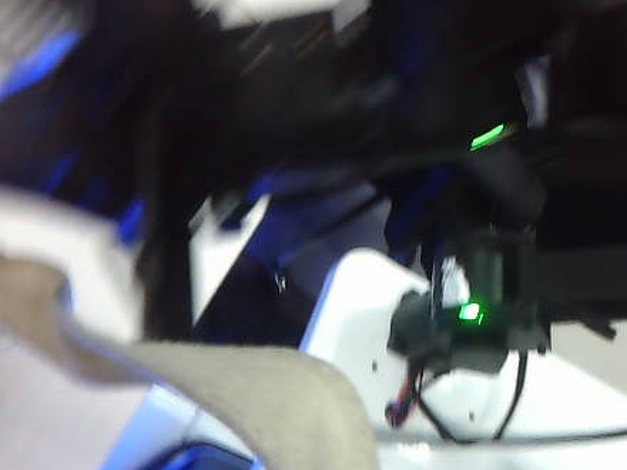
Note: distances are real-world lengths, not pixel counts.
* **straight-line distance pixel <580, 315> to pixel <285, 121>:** 24.0 centimetres
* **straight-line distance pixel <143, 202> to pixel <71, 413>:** 23.8 centimetres
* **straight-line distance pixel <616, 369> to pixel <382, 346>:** 134.9 centimetres
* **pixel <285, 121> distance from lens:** 20.5 centimetres
